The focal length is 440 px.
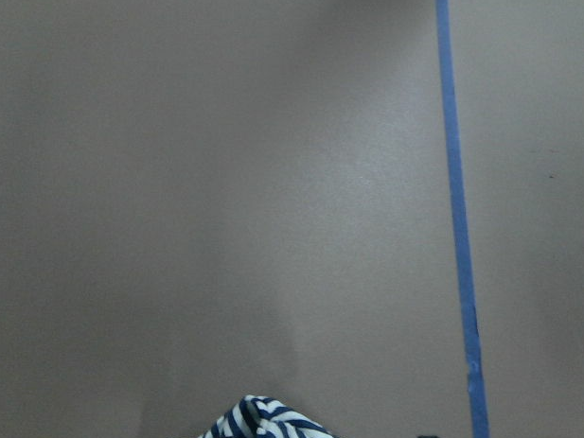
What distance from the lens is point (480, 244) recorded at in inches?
10.70

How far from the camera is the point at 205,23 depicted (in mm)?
275

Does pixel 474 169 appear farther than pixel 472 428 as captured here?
Yes

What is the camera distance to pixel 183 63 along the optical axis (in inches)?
10.30

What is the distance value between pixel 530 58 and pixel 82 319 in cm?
35.5

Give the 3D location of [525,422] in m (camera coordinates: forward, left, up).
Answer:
(0.242, -0.129, -0.113)

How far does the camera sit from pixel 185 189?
0.236m

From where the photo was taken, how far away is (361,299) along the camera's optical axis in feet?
0.790

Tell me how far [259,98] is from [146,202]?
0.093 metres

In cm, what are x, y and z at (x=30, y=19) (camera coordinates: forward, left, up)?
(24.7, 14.7, 11.2)

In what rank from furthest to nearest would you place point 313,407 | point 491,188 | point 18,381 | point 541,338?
point 491,188, point 541,338, point 313,407, point 18,381

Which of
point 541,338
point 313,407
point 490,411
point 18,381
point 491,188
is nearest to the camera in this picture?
point 18,381

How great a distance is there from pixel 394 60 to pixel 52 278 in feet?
0.814

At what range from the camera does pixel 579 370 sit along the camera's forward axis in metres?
0.261

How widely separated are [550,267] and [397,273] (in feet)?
0.356

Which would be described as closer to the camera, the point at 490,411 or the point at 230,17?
the point at 490,411

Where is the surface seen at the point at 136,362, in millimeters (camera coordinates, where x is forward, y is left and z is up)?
(204, 72, -66)

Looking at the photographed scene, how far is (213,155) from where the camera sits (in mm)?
247

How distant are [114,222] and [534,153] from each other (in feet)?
0.909

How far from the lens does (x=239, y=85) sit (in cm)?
26.6

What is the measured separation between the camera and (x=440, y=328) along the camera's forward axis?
0.811ft

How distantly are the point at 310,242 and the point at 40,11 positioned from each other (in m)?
0.202

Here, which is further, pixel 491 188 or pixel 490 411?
pixel 491 188
